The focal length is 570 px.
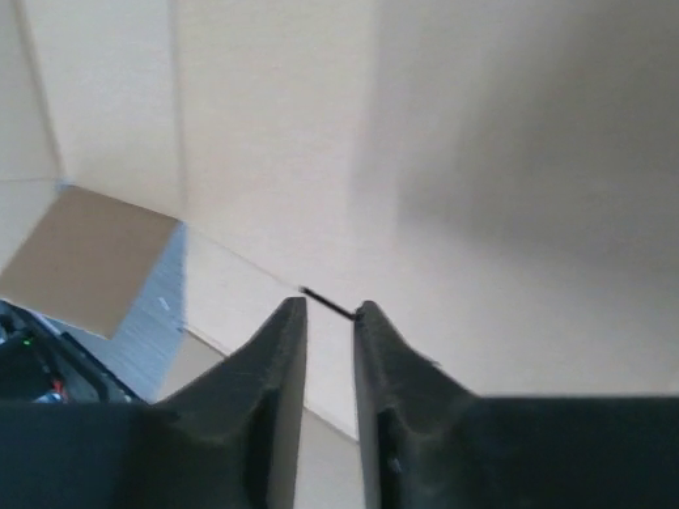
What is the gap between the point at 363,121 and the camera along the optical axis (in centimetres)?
17.3

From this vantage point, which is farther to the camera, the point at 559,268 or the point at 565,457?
the point at 559,268

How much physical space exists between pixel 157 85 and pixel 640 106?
0.174 meters

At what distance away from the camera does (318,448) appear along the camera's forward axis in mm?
268

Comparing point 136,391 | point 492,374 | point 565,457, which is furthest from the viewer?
point 136,391

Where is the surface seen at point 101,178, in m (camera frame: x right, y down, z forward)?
(-0.120, -0.038, 0.283)

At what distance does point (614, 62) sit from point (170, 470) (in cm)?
12.9

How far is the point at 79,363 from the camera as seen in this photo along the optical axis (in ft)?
1.571

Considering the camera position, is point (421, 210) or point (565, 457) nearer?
point (565, 457)

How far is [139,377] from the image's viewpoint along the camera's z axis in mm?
410

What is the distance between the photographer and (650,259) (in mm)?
144

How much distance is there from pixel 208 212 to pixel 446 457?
0.215 meters

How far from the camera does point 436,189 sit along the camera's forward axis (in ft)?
0.555

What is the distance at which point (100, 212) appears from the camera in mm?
254

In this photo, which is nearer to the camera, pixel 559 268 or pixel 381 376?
pixel 381 376

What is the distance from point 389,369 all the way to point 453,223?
0.086 m

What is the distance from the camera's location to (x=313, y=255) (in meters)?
0.215

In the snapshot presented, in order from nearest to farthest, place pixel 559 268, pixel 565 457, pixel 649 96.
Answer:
1. pixel 565 457
2. pixel 649 96
3. pixel 559 268

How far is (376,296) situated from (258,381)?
0.119 m

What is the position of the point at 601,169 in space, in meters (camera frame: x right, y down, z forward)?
(0.065, -0.021, 0.140)

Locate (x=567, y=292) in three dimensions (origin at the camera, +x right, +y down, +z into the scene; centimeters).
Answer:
(6.5, 1.1, 16.1)

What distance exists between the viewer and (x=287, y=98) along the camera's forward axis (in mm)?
187

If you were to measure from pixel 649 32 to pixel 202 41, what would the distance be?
0.142 m
